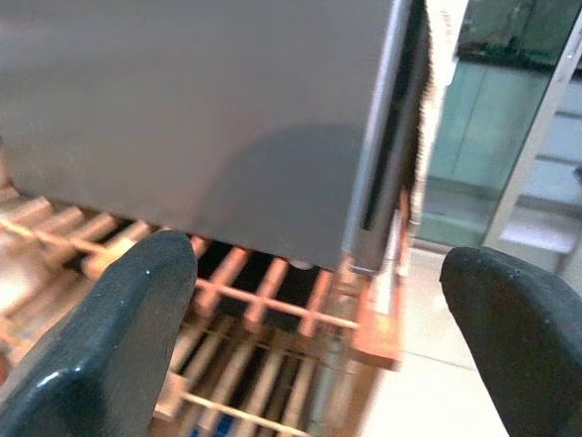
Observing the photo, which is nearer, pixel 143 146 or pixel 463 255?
pixel 463 255

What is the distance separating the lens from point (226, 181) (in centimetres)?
37.7

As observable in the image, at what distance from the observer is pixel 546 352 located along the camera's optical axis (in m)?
0.07

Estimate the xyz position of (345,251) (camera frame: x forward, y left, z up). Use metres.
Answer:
(0.383, -0.052, -0.031)

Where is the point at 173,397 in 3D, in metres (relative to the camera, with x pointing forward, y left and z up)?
(0.473, 0.138, -0.210)

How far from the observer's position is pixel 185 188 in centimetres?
39.5

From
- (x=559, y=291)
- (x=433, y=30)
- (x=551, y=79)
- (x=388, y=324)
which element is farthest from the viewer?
(x=551, y=79)

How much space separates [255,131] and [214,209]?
0.10 meters

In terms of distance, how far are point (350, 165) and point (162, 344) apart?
0.28m

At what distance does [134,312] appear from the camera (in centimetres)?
6.5

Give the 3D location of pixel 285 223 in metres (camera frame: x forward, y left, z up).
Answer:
(0.384, 0.006, -0.005)

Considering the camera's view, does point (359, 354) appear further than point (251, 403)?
No

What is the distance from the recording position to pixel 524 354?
0.07m

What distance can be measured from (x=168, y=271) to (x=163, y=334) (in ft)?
0.04

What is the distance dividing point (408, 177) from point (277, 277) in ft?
0.51

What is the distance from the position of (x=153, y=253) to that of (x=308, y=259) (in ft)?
1.06

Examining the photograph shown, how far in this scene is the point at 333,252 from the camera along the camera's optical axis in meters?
0.39

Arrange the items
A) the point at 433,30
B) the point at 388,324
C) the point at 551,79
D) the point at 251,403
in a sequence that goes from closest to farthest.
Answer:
the point at 433,30 → the point at 388,324 → the point at 251,403 → the point at 551,79

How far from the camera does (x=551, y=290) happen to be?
71 millimetres

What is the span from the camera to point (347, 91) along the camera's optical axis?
30.7cm

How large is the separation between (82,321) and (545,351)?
7.4 cm

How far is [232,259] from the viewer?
0.40 meters

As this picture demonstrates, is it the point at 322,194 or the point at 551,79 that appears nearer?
the point at 322,194
